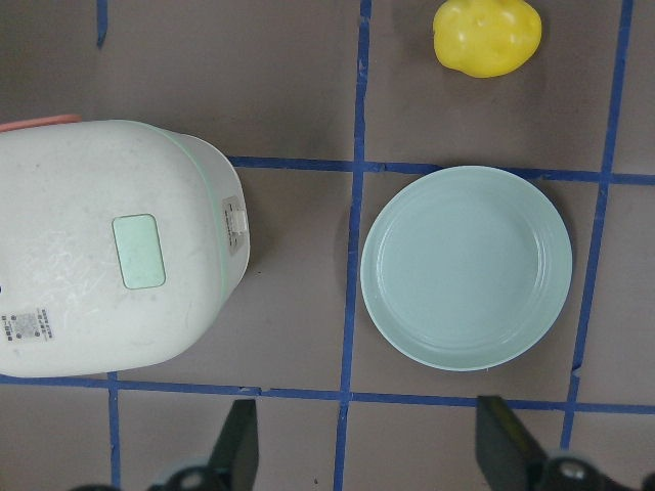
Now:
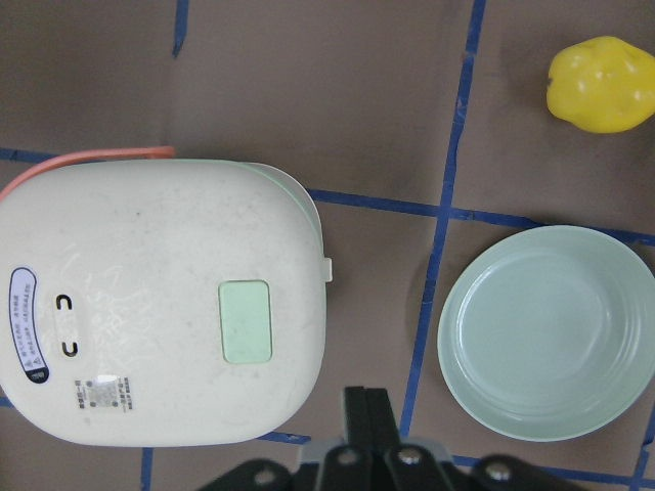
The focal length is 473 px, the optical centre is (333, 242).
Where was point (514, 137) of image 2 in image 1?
[414, 91]
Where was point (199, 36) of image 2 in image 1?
[119, 26]
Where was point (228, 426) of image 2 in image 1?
[137, 346]
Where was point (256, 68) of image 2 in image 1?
[173, 49]
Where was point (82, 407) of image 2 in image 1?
[10, 339]
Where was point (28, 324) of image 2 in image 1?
out of view
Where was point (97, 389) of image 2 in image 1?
[21, 322]
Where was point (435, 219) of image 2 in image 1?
[351, 173]
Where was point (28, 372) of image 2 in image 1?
out of view
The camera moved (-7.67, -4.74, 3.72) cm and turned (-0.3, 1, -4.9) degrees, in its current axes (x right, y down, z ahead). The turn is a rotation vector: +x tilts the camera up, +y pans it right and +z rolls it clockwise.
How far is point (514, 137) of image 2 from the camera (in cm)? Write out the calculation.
In image 1: (414, 91)
Lens distortion: small
Corrected for the turn = (414, 91) rotated by (0.3, -1, 4.9) degrees = (418, 96)
Shift in x = 418 − 514 = -96 px
Pixels from centre = 418 − 333 = 85 px
Depth = (focal length × move right − pixels from centre × move ahead) / shift = (473 × (-7.67) − 85 × 3.72) / (-96) = (-3627.91 − 316.2) / (-96) = -3944.11 / (-96) = 41.1 cm
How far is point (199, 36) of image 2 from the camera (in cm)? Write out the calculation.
In image 1: (119, 26)
Lens distortion: small
Corrected for the turn = (119, 26) rotated by (0.3, -1, 4.9) degrees = (128, 3)
Shift in x = 128 − 199 = -71 px
Pixels from centre = 128 − 333 = -205 px
Depth = (focal length × move right − pixels from centre × move ahead) / shift = (473 × (-7.67) − (-205) × 3.72) / (-71) = (-3627.91 − (-762.6)) / (-71) = -2865.31 / (-71) = 40.4 cm
